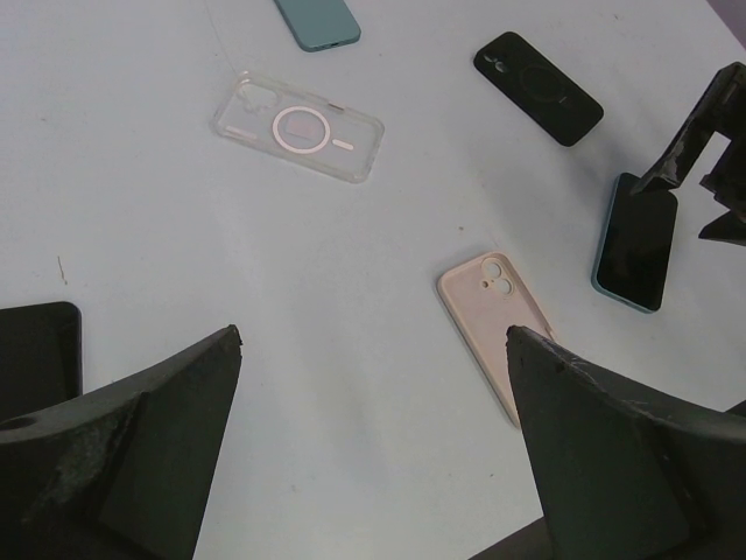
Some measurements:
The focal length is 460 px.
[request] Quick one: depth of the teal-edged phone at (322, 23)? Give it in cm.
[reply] 48.5
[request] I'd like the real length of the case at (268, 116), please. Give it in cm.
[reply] 15.3
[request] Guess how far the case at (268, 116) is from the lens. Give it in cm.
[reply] 43.8
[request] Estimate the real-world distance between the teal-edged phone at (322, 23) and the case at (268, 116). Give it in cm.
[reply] 13.4
